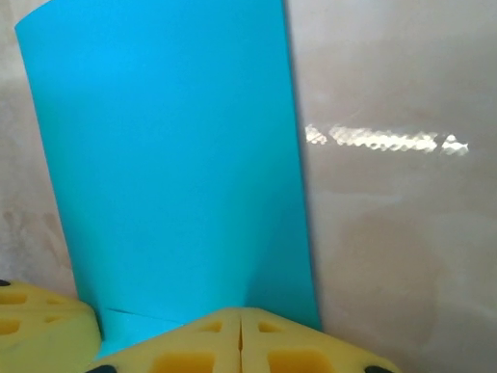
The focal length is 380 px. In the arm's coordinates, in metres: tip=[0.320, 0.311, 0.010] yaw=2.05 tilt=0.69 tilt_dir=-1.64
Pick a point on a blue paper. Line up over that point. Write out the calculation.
Blue paper: pixel (158, 62)
Where the gripper would land: (243, 325)
Error right in the image: about -0.024 m
Error up in the image: about 0.066 m
Image right, in the arm's axes = (cos(yaw), sin(yaw)) = (cos(2.05), sin(2.05)) = (-0.461, 0.887)
Image up, in the arm's axes = (-sin(yaw), cos(yaw)) = (-0.887, -0.461)
Move = error right * image right + error up * image up = -0.024 * (-0.461, 0.887) + 0.066 * (-0.887, -0.461) = (-0.047, -0.052) m
New position = tip + move = (0.320, 0.311) + (-0.047, -0.052) = (0.273, 0.259) m
Distance to move = sqrt((-0.047)^2 + (-0.052)^2) = 0.070 m
Lined up before the move (within 0.02 m)? 0.070 >= 0.02, so no
